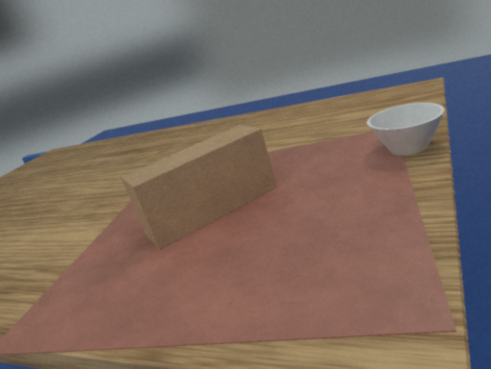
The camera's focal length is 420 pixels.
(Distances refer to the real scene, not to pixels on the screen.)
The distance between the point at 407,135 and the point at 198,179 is 0.270 m.
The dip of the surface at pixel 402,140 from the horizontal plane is 62°.
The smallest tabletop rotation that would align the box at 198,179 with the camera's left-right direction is 31°.
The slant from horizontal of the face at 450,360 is 0°.
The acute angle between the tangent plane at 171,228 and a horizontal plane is 90°.
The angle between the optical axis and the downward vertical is 68°.
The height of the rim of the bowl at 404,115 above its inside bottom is 0.042 m.
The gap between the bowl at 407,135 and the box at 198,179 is 0.141 m.
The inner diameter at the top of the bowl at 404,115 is 0.090 m.
